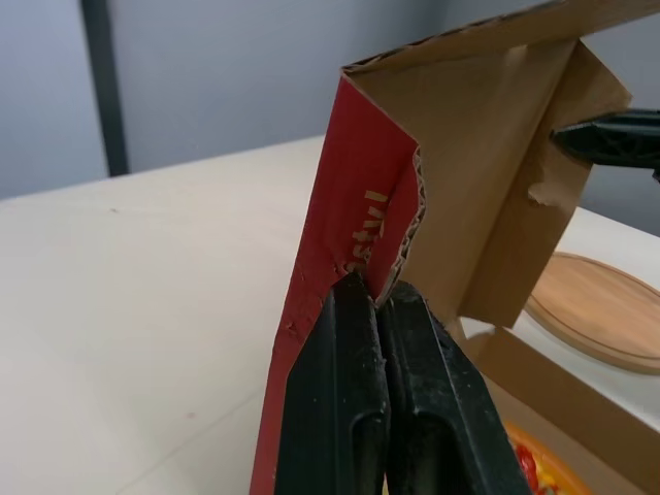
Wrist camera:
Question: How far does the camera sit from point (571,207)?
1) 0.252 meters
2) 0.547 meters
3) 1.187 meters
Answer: 1

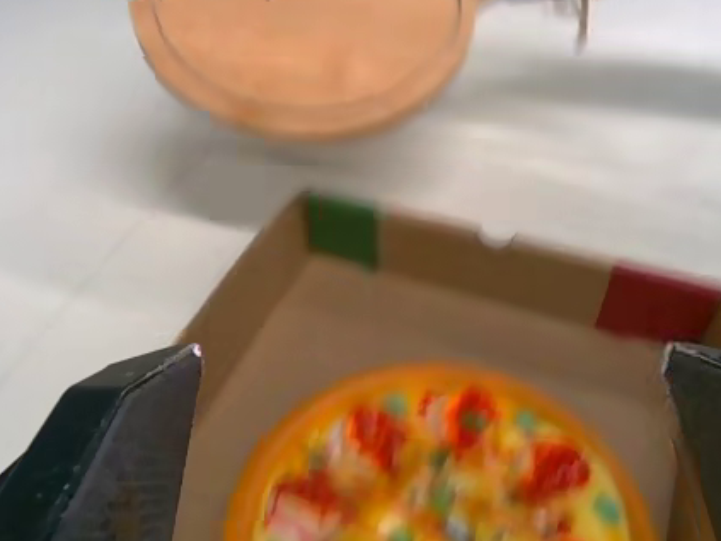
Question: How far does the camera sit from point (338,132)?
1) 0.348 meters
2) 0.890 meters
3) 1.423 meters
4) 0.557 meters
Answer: 1

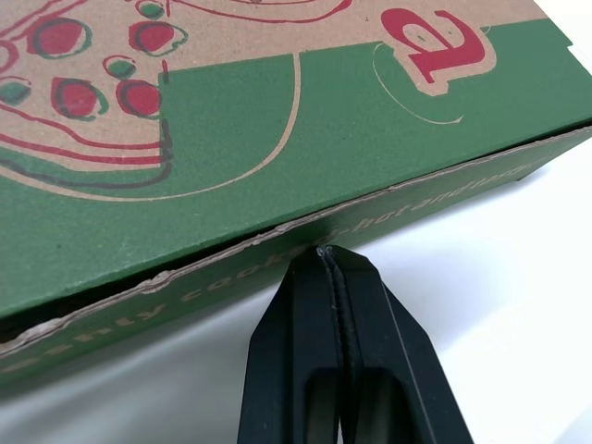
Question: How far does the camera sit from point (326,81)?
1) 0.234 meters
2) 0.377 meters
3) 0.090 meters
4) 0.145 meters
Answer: 3

